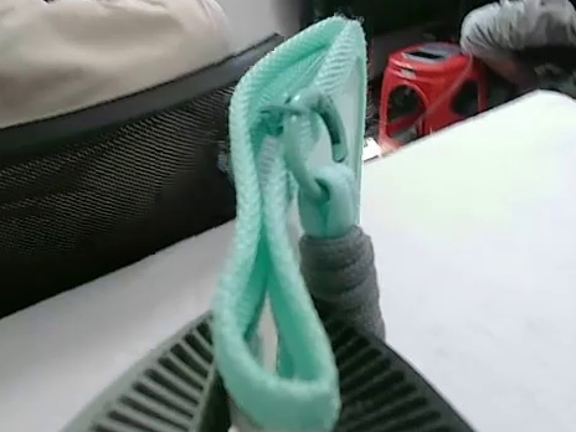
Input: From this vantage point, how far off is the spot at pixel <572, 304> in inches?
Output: 17.2 inches
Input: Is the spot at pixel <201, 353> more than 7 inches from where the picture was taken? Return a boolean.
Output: false
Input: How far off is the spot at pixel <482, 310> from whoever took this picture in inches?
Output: 17.6 inches
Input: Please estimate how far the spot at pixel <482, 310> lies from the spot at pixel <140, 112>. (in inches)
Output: 13.3 inches
